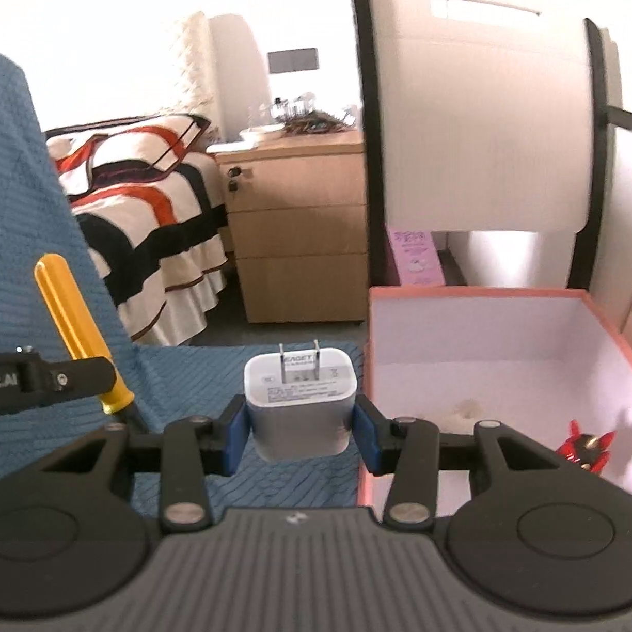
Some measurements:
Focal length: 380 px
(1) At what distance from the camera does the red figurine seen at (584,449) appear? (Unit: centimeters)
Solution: 26.8 cm
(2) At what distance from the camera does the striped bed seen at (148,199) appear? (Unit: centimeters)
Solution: 80.4 cm
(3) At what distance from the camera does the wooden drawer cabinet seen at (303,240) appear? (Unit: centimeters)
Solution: 110.9 cm
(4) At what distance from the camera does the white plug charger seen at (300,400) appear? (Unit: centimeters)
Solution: 11.5 cm
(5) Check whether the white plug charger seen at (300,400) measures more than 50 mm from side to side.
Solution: nope
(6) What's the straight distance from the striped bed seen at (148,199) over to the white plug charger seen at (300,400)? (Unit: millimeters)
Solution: 826 mm
